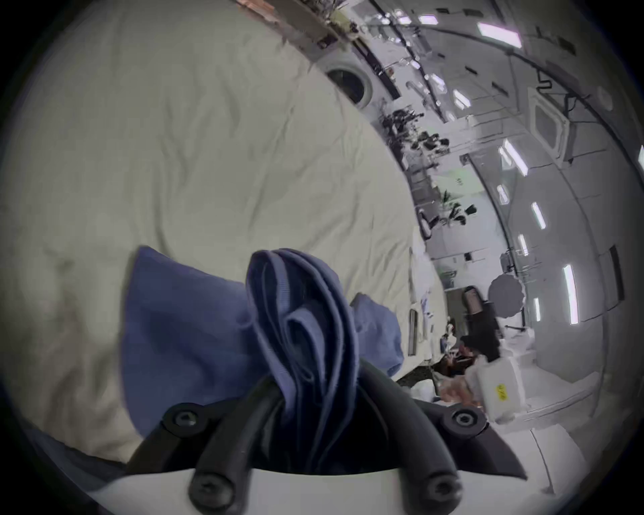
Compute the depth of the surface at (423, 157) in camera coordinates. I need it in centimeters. 369.5
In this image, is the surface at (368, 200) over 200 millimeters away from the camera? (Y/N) Y
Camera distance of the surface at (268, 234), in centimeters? 21.9
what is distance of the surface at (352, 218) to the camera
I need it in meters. 0.394
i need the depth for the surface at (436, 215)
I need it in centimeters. 393.2
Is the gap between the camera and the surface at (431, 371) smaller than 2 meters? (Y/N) Y
